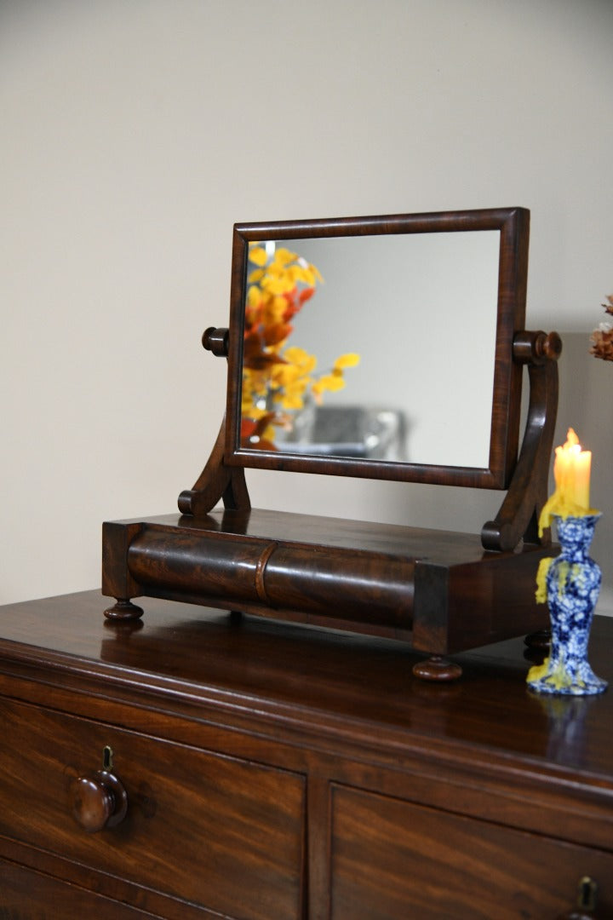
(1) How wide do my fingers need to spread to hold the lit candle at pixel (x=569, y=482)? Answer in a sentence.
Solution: Measured across, the lit candle at pixel (x=569, y=482) comes to 0.04 m.
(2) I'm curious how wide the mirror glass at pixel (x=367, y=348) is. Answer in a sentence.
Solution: In reality, the mirror glass at pixel (x=367, y=348) is 0.29 m wide.
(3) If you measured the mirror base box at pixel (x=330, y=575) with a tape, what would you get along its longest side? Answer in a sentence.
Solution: The true length of the mirror base box at pixel (x=330, y=575), not its pixel size, is 0.49 m.
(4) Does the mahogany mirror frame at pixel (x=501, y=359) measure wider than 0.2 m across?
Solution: Yes.
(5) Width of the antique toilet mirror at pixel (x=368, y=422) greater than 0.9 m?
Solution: No.
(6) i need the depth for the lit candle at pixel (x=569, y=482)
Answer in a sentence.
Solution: The lit candle at pixel (x=569, y=482) lies at roughly 1.70 m from the camera.
